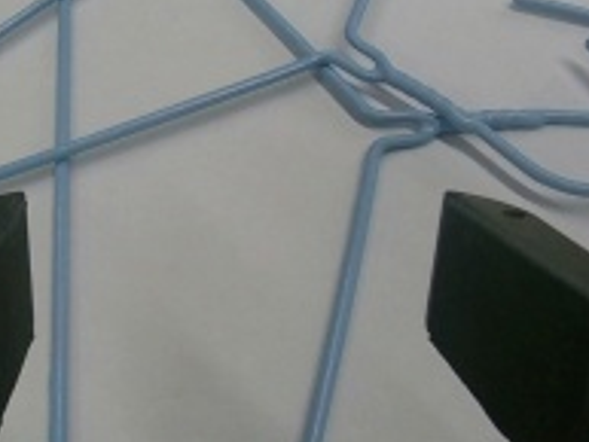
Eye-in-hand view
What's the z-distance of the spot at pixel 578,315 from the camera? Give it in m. approx. 0.078 metres
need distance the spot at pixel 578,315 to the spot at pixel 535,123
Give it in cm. approx. 16.1 centimetres
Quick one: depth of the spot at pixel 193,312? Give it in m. approx. 0.186 metres
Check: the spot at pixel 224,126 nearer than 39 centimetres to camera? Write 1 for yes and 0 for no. 1
